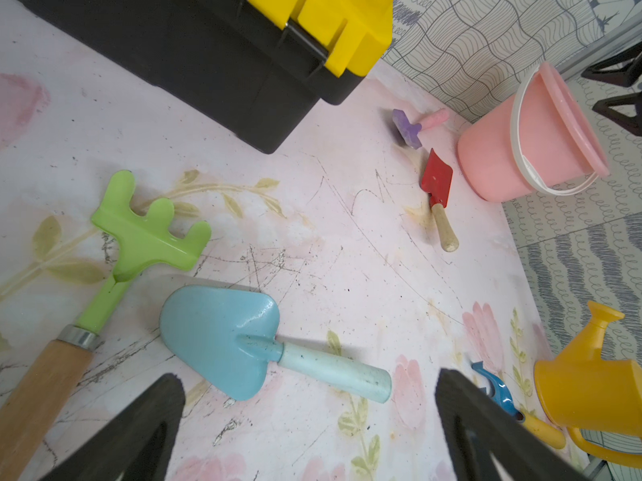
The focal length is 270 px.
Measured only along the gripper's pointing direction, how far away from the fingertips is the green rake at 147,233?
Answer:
10.9 cm
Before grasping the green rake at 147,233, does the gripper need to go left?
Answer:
yes
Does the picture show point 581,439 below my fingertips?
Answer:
yes
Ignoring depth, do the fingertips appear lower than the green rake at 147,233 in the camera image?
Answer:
yes
